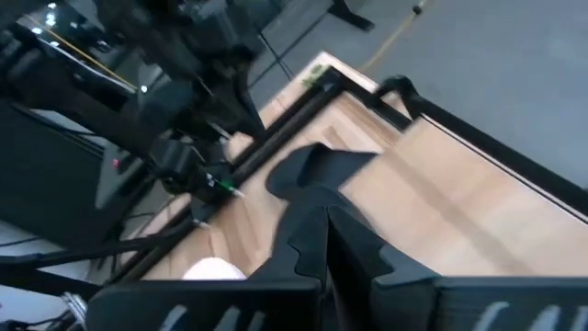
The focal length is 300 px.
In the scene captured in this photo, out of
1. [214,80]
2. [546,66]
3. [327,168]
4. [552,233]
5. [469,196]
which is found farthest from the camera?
[546,66]

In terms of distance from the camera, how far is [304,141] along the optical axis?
1.946 ft

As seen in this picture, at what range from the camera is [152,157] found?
55.4 cm

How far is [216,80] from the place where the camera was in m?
0.32

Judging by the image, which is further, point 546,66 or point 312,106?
point 546,66

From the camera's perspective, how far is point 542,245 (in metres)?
0.17

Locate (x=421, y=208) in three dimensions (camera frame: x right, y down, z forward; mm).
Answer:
(93, 32, 228)

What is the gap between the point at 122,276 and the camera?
71.6cm

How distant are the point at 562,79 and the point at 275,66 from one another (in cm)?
213.6

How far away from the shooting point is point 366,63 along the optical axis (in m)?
2.00

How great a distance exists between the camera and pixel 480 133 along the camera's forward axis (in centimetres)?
22.8

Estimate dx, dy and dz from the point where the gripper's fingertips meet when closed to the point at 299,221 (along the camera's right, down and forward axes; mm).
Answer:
(-10, 29, 150)

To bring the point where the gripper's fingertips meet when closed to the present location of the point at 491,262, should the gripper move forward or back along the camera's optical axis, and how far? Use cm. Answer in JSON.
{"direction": "forward", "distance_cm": 7.5}

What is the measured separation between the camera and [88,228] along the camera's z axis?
8.863 feet

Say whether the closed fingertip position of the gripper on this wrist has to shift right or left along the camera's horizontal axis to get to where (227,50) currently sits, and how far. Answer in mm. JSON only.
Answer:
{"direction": "left", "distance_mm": 84}

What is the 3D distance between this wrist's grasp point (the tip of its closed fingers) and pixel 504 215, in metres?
0.15

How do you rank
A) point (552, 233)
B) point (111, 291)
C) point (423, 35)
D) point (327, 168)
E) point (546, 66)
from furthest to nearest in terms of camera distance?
point (423, 35), point (546, 66), point (327, 168), point (552, 233), point (111, 291)

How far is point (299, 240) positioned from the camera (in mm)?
75

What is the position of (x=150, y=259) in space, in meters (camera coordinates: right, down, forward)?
(-0.343, 0.214, 0.677)

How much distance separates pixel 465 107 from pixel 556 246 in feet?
4.65

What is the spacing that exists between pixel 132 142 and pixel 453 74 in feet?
5.09

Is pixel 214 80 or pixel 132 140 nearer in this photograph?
pixel 214 80

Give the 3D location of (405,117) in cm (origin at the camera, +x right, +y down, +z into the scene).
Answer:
(16.5, -7.6, 46.3)

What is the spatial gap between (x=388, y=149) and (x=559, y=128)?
1.25 m

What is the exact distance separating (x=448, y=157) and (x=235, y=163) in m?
0.51

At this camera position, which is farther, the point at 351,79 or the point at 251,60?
the point at 351,79

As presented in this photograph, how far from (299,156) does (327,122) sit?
125 mm
